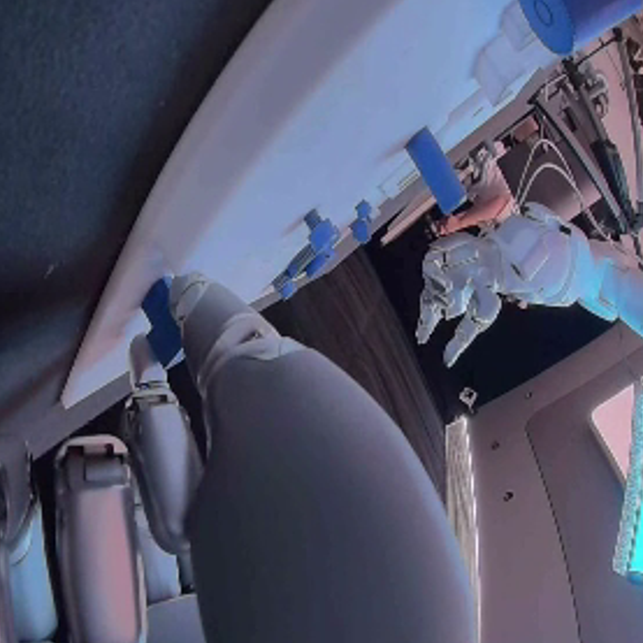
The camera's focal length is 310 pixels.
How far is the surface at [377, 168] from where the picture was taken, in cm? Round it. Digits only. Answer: 17
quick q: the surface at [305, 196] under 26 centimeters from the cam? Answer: Yes
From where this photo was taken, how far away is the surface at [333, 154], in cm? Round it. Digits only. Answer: 11
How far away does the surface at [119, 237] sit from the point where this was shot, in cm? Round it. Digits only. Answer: 8
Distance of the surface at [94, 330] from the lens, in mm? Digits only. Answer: 103
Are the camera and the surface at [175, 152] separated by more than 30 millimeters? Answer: Yes
